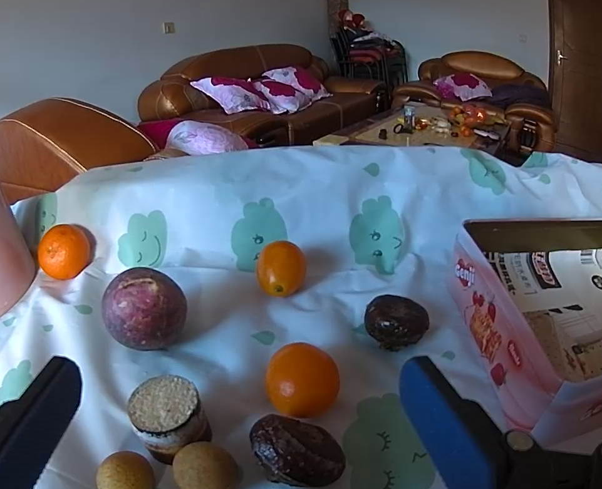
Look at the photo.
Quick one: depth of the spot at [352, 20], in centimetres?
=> approx. 375.0 cm
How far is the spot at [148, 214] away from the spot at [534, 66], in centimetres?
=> approx. 443.6 cm
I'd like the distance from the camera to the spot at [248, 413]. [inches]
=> approx. 7.0 in
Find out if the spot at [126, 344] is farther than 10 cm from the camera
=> yes
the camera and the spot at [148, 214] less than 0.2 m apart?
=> no
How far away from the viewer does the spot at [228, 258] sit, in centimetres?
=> approx. 29.5 cm
